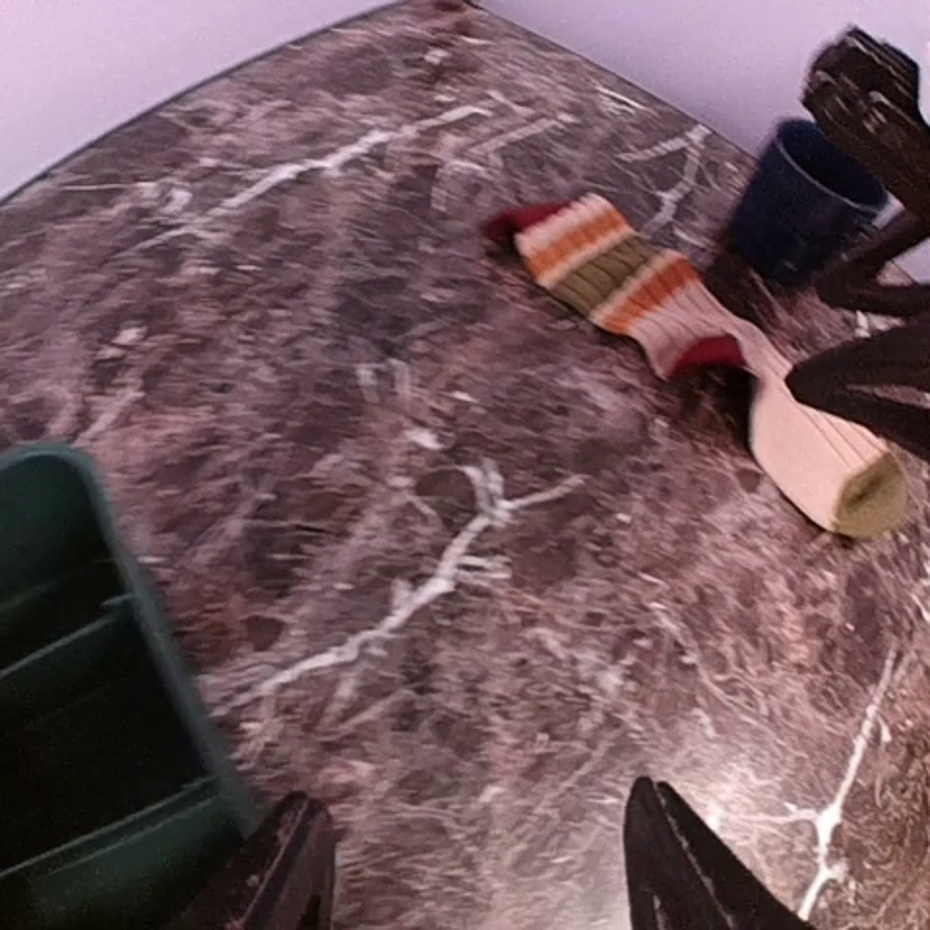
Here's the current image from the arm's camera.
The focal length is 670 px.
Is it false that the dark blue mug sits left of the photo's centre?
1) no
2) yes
2
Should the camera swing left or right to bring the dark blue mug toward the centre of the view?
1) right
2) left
1
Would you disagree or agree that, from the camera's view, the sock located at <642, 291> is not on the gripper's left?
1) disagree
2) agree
2
